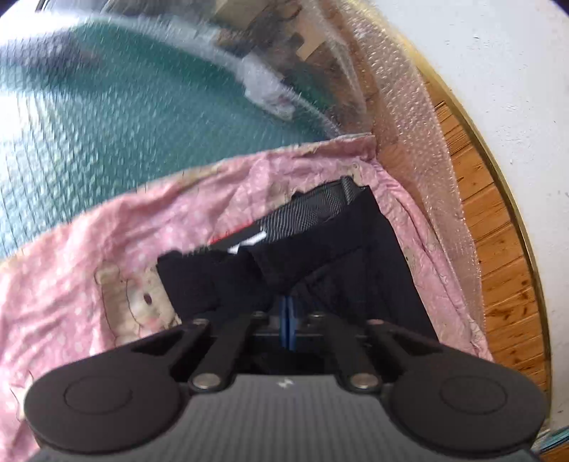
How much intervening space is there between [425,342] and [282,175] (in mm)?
249

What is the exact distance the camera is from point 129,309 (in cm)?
13.7

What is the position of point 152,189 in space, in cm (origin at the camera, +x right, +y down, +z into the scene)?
(-10.2, -4.0, 18.0)

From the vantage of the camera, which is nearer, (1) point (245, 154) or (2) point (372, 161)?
(1) point (245, 154)

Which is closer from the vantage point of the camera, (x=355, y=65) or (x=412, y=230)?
(x=355, y=65)

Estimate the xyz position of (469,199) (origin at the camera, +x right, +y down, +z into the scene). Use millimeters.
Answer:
(359, -85, 425)

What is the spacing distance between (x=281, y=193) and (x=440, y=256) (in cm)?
36.6

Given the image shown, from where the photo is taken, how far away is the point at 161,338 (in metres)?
0.079

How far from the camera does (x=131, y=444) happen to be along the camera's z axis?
0.033 metres

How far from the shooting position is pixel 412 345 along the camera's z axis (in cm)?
7.8

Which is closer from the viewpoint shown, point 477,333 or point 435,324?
point 435,324

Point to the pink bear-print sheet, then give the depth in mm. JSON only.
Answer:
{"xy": [117, 256], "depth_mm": 142}

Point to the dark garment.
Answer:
(319, 263)

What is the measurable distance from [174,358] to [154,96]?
0.890ft

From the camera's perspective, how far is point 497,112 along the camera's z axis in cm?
32.3

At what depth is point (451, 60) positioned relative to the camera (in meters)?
0.323

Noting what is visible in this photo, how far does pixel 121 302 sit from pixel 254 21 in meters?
0.416

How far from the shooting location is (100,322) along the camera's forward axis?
118mm

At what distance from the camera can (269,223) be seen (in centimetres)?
24.9
